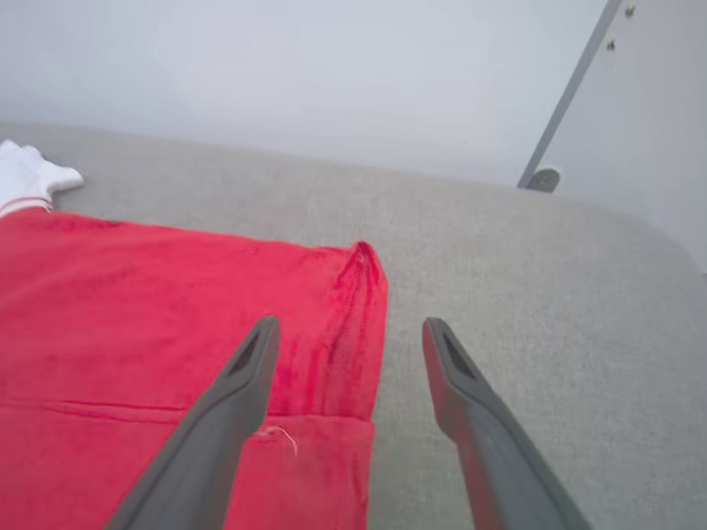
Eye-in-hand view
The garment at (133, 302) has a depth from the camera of 24 cm.
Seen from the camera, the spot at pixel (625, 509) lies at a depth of 19 cm.
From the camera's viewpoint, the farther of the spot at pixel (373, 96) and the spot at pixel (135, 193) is the spot at pixel (373, 96).
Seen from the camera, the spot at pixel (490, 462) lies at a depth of 6 cm.
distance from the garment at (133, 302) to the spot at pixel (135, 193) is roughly 13 cm
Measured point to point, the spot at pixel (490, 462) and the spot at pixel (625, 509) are 20 cm apart.
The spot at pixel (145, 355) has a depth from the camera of 22 cm.
